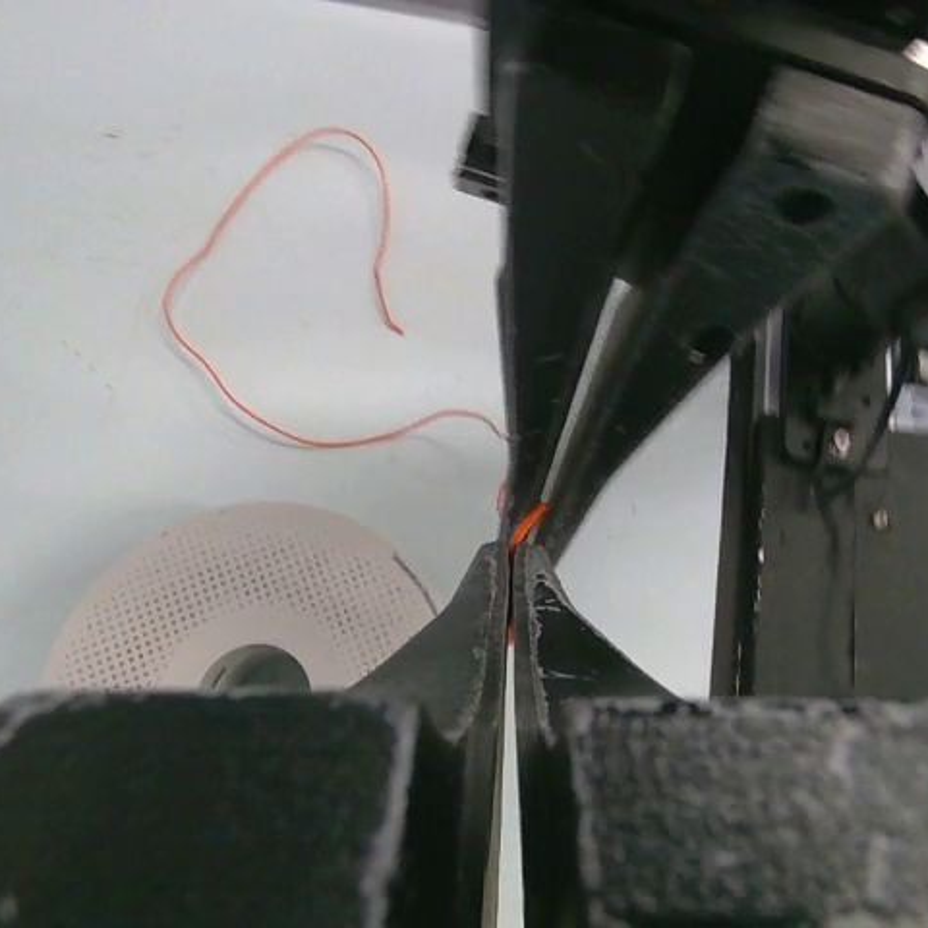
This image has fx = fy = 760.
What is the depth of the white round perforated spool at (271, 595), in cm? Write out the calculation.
True size ≈ 16.7 cm
Edge pixels: (86, 595), (428, 595)
Size in the image = 428 - 86 = 342 px
Depth = focal length * true size / size in the image = 760 * 16.7 / 342 = 37.1 cm
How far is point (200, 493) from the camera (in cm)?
45.7
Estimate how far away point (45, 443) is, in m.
0.460
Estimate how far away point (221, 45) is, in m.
0.580
